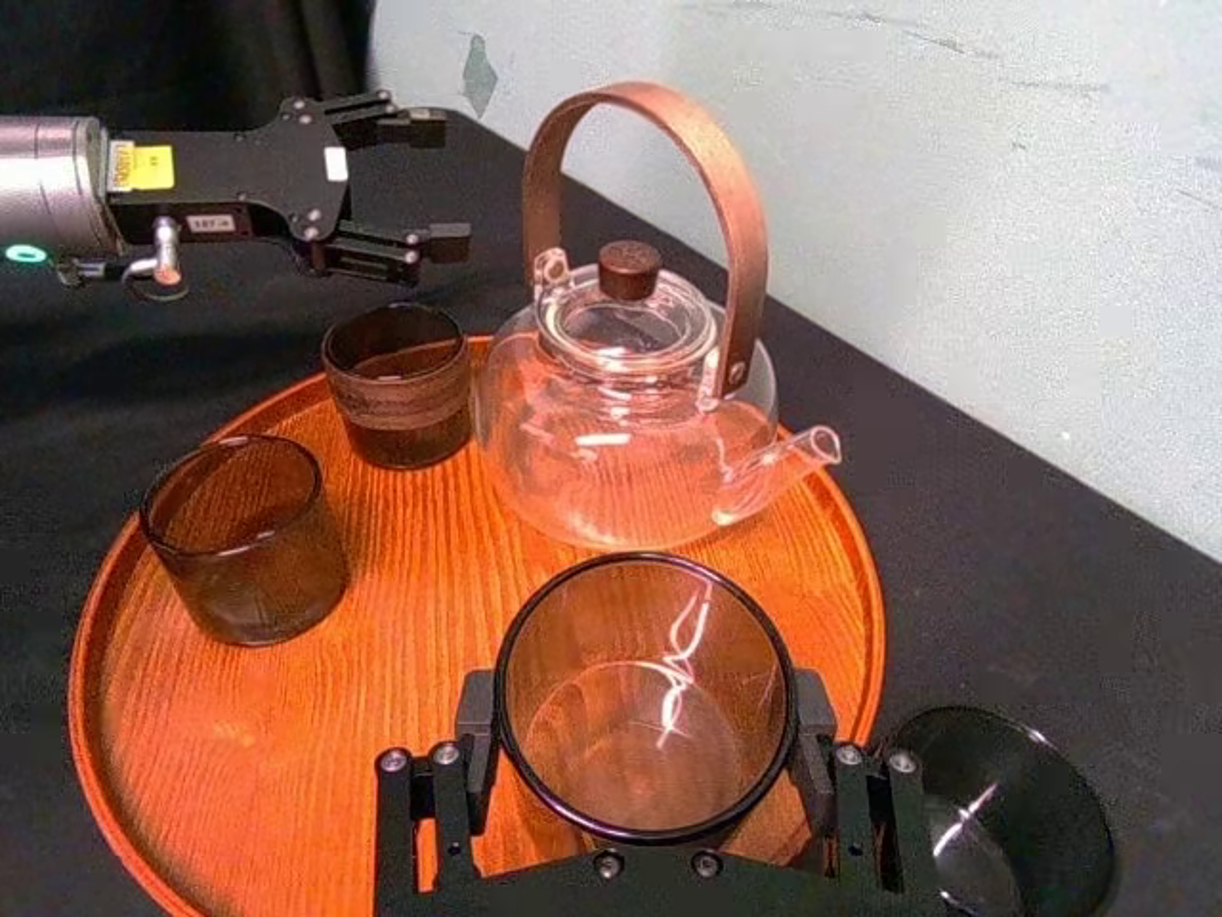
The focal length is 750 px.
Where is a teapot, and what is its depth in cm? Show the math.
Position in the image: (625, 392)
Opposite edges: (549, 114), (691, 540)
Apparent span = sqrt((691 - 549)^2 + (540 - 114)^2) = 449 px
Physical span: about 18.4 cm
Depth = focal length * physical span / apparent span = 750 * 18.4 / 449 = 30.7 cm
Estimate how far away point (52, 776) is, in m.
0.266
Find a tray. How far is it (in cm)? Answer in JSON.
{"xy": [222, 755], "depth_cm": 26.9}
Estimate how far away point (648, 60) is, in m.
0.548
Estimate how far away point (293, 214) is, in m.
0.325
